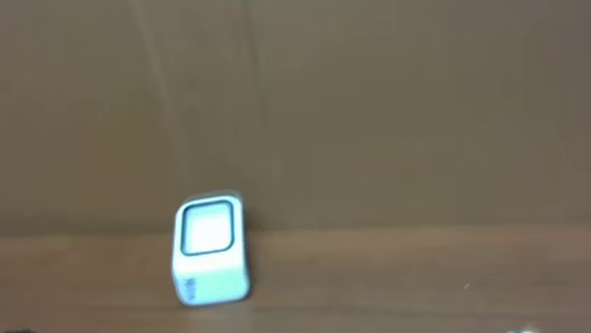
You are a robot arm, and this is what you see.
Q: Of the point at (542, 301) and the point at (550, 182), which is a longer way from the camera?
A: That's the point at (550, 182).
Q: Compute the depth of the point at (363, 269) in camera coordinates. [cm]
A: Around 60.8 cm.
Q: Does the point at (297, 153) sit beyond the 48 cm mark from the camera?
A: yep
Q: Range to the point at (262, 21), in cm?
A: 57.2 cm or so.
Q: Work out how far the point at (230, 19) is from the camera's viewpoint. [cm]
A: Roughly 57.8 cm from the viewpoint.
